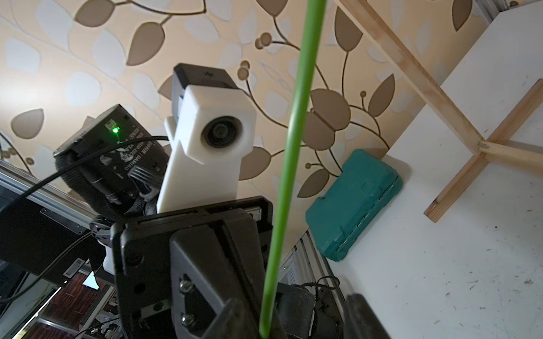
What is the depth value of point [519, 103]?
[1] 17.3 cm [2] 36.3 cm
[2] 36.3 cm

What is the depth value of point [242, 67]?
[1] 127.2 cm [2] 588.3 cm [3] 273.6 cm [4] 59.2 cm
[4] 59.2 cm

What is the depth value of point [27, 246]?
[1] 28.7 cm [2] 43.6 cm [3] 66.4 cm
[3] 66.4 cm

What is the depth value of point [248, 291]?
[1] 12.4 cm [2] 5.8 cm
[1] 12.4 cm

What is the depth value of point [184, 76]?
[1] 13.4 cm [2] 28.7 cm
[1] 13.4 cm

